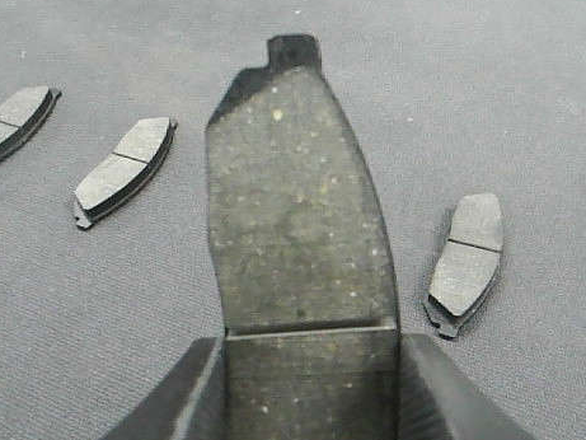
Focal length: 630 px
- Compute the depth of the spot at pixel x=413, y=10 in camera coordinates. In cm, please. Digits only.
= 58.8
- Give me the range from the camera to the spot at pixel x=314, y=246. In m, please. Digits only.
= 0.118
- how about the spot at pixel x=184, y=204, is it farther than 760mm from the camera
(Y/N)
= N
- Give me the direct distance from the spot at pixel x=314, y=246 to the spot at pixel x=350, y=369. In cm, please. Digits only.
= 2.8
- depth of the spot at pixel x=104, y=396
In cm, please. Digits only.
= 35.5
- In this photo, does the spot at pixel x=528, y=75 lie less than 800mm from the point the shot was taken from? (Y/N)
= Y
